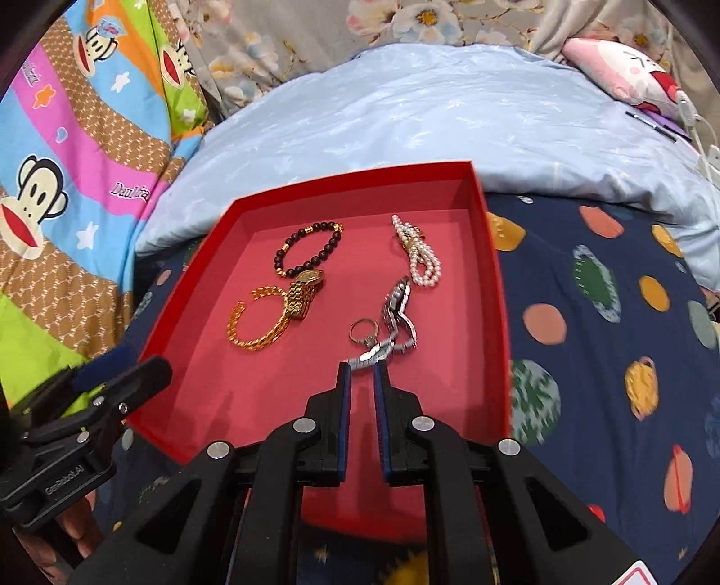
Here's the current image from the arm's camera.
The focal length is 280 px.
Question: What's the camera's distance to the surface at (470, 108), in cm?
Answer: 30.8 cm

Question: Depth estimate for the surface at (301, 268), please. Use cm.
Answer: 23.3 cm

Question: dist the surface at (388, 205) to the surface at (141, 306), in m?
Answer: 0.359 m

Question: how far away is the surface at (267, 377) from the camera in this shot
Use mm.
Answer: 186 mm

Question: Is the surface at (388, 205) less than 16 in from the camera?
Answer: yes

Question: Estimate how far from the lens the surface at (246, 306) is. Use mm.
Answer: 233 mm

